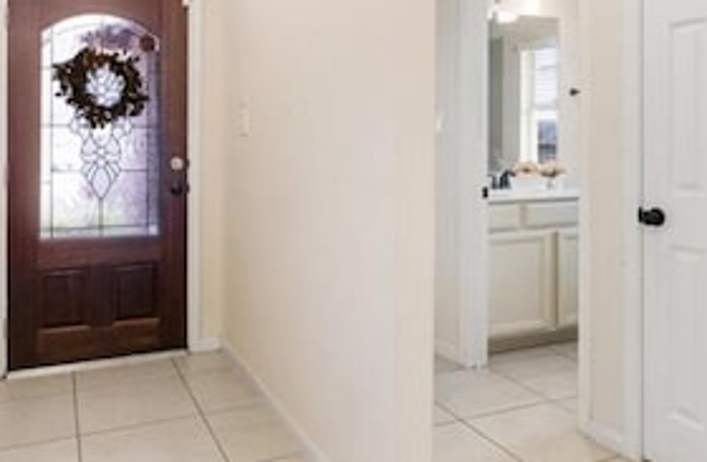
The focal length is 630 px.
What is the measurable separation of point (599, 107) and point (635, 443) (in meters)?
1.33

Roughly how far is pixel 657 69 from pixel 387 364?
1.52m

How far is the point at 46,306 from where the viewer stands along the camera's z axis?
3287mm

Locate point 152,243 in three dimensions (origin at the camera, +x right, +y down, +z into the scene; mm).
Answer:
(-1126, 48, 3471)

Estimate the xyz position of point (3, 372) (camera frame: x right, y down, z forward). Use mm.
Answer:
(-1792, 697, 3235)

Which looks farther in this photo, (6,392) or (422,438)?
(6,392)

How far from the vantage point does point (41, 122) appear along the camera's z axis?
10.3 ft

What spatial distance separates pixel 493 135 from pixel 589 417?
7.99 ft

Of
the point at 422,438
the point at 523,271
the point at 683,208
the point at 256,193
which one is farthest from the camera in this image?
the point at 523,271

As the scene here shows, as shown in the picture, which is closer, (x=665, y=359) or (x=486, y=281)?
(x=665, y=359)

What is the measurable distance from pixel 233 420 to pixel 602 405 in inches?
61.5

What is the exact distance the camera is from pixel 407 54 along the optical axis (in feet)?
5.69

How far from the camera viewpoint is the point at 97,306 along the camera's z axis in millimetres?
3396

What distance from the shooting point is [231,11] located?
3.33 m

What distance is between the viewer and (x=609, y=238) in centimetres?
265

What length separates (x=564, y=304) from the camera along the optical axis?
3912 millimetres

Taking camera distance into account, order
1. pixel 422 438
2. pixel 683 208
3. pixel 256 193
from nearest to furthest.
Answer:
pixel 422 438 < pixel 683 208 < pixel 256 193

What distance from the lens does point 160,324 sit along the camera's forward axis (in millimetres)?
3560

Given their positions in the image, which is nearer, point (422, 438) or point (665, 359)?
point (422, 438)

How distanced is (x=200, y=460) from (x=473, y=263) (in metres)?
1.74

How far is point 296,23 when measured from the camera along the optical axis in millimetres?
2475

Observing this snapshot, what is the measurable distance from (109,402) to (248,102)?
157cm

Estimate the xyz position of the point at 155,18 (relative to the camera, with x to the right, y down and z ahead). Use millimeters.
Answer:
(-1099, -1181, 3290)
